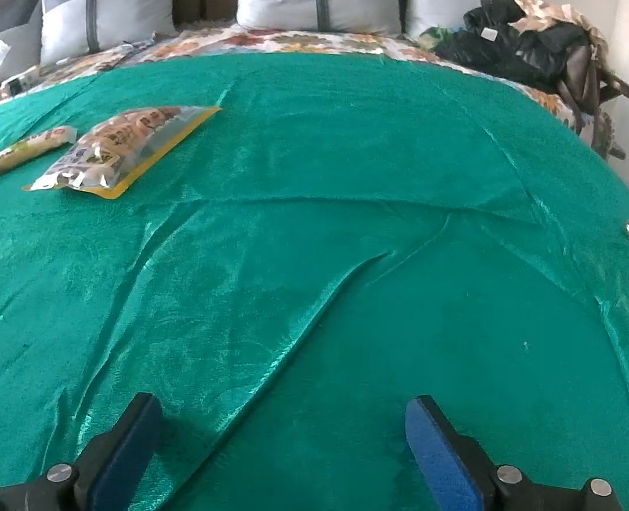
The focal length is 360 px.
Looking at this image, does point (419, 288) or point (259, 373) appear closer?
point (259, 373)

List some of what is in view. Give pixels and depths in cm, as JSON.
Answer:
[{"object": "yellow-edged peanut bag", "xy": [126, 148], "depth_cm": 21.0}, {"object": "pale cream packet", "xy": [30, 148], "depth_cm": 23.8}]

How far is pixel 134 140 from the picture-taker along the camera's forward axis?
0.215m

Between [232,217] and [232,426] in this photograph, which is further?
[232,217]

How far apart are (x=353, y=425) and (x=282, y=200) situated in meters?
0.127

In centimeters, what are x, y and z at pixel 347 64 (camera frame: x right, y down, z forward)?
(4.8, -25.7, 43.0)

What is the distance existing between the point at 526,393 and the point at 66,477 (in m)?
0.163

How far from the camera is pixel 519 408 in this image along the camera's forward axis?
0.390 feet

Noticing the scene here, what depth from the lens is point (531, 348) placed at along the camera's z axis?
14.0cm

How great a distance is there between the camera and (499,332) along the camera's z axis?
5.71 inches

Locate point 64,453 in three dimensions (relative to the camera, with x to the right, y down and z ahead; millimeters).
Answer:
(-90, 70, 91)

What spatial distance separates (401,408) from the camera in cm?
11.9

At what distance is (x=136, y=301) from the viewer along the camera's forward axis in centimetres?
14.3

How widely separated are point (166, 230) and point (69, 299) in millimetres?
62

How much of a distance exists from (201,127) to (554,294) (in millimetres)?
273

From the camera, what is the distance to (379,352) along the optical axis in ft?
0.441

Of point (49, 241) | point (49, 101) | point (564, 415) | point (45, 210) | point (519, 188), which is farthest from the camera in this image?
point (49, 101)

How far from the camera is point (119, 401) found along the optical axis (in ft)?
0.361
